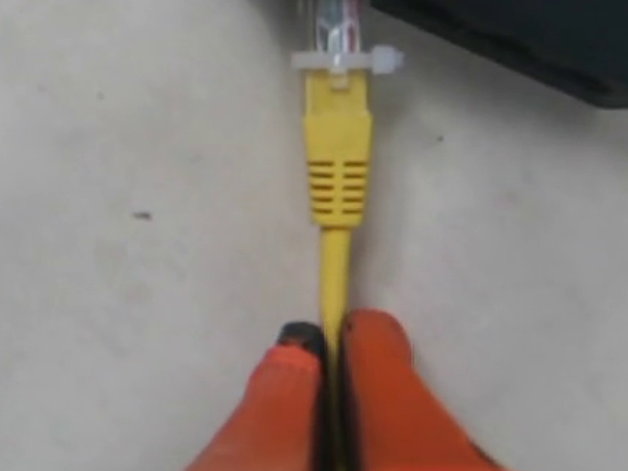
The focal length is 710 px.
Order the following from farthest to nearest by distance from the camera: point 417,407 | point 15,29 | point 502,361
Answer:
point 502,361, point 15,29, point 417,407

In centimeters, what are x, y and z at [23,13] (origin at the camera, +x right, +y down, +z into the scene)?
(-4.9, -3.8, 12.1)

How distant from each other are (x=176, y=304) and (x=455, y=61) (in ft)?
0.23

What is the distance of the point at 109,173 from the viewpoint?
0.13m

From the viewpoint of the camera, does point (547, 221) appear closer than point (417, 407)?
No

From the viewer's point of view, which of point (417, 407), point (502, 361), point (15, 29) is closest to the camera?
point (417, 407)

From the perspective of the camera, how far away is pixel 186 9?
0.12 m

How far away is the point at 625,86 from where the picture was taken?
0.11 metres

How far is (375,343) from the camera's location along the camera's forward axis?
10.6 cm

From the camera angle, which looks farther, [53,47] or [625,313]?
[625,313]

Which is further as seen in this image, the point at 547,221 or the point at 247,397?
the point at 547,221

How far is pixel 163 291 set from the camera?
0.13m

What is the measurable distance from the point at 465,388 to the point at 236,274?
51 millimetres

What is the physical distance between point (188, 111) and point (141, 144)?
10 millimetres

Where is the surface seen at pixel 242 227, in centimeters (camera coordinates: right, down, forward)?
(-1.3, -0.2, 13.2)

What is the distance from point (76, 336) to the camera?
13.1 centimetres

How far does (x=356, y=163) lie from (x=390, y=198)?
2.5 cm

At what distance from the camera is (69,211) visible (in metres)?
0.13

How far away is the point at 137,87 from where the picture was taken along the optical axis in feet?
0.41

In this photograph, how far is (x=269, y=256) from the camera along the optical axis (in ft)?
0.44

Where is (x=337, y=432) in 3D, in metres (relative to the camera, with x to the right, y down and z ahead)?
(0.004, 0.031, 0.118)

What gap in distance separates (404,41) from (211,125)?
0.128 ft

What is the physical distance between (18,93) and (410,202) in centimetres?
7.3
